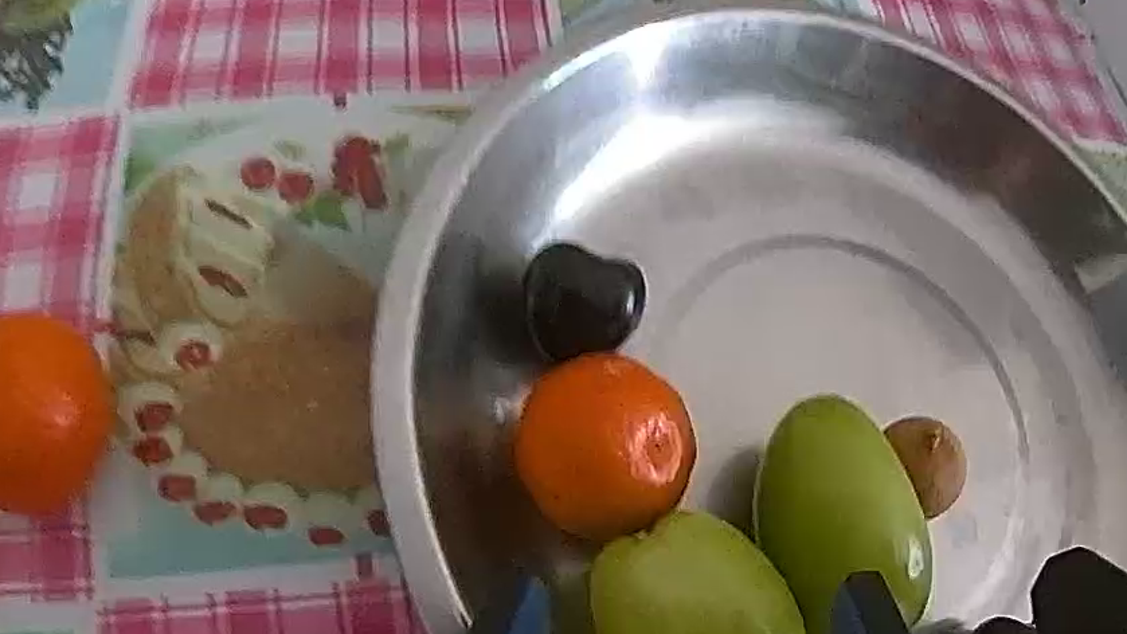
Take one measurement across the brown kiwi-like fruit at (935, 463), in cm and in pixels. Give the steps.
Actual span ~ 2.3 cm
Edges: (912, 416), (955, 502)
Span in pixels = sqrt((955 - 912)**2 + (502 - 416)**2) = 96 px
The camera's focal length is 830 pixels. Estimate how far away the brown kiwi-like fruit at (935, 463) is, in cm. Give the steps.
Distance from the camera = focal length * actual span / span in pixels = 830 * 2.3 / 96 = 19.9 cm
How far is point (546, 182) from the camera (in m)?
0.190
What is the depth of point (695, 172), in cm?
22.0
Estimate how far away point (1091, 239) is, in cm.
23.8
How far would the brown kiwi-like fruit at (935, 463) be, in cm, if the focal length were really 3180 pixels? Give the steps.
Distance from the camera = focal length * actual span / span in pixels = 3180 * 2.3 / 96 = 76.2 cm
